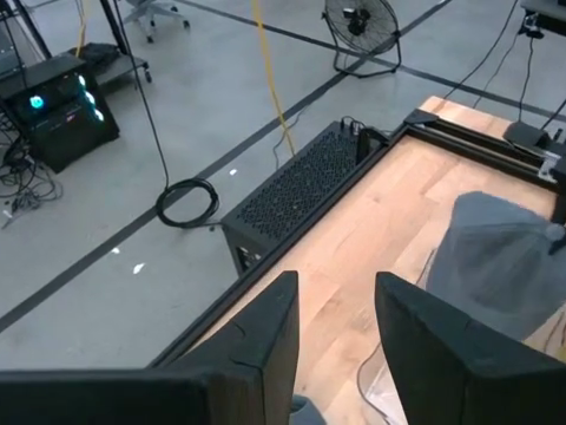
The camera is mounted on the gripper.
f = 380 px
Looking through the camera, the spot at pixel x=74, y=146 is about 233.8 cm away.
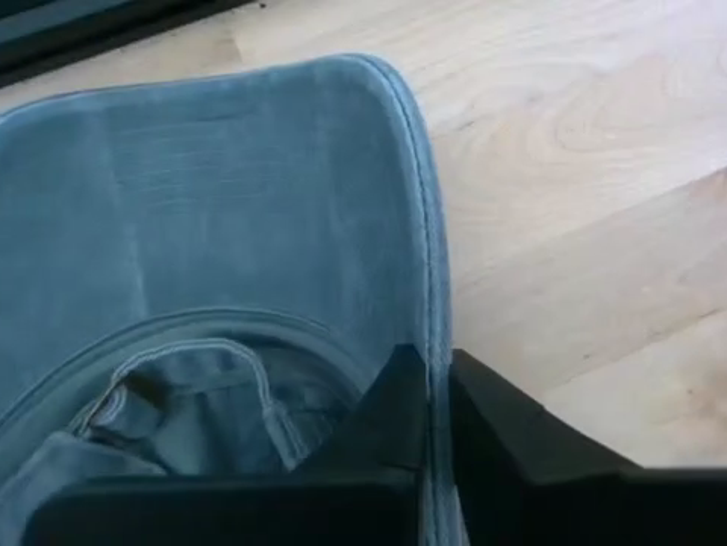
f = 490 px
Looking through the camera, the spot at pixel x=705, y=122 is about 16.4 cm away.
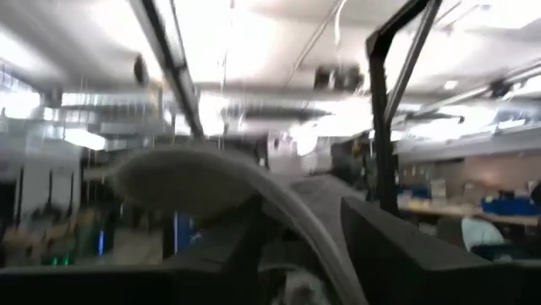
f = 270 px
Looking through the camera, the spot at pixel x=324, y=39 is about 326.9 cm away.
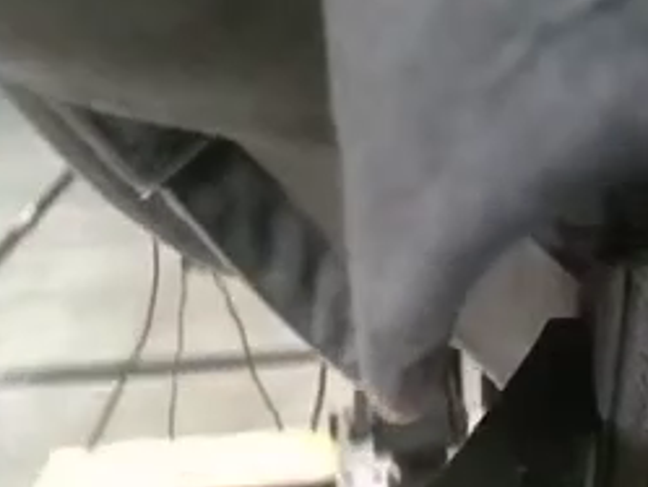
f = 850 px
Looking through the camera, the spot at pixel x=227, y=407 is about 267.5 cm away.
